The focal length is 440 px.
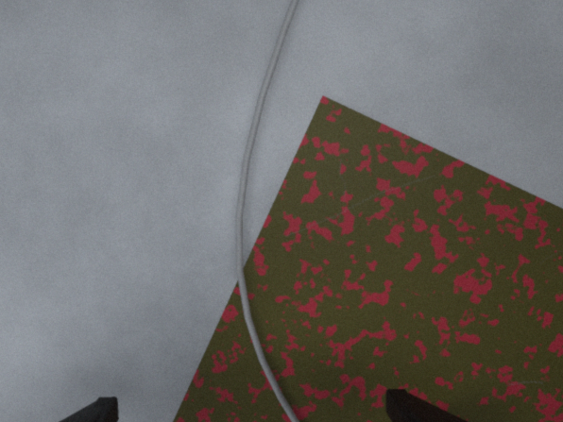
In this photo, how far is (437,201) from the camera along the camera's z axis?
203 millimetres

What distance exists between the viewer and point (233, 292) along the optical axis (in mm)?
198

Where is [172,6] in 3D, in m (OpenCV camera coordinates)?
(-0.046, -0.087, 0.183)

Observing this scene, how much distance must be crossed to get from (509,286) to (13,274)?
22.8 cm

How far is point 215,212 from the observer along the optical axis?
0.638 ft

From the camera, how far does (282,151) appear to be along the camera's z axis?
194 millimetres

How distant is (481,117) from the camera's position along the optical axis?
201 millimetres

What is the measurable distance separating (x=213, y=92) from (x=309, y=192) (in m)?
0.061

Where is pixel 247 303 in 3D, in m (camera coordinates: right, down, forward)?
(-0.016, 0.042, 0.197)

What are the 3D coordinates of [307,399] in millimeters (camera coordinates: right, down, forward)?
(12, 90, 208)

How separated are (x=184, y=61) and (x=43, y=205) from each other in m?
0.089

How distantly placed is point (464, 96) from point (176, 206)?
0.446 feet

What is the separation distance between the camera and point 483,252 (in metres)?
0.208

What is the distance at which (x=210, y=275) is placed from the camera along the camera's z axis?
197mm

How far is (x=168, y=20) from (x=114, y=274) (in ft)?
0.374

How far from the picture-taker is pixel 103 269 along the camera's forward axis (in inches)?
7.57

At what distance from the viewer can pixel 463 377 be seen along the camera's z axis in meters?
0.214
